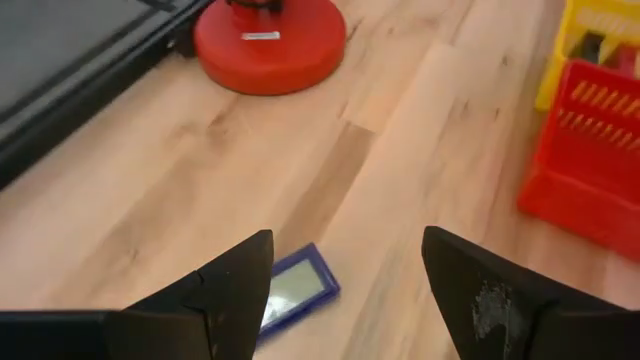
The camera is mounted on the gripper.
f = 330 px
In which horizontal direction must the yellow tray at x=607, y=18 be translated to be centred in the frame? Answer: left
Does the blue rectangular digital clock at x=305, y=286 appear to the left or to the right of the yellow tray at x=607, y=18 in the frame? Answer: left
in the picture, is the yellow tray at x=607, y=18 down or up relative to the blue rectangular digital clock at x=305, y=286? Answer: up
Is the yellow tray at x=607, y=18 supposed to come closer to the camera or go farther from the camera to get to the blue rectangular digital clock at x=305, y=286? Answer: closer
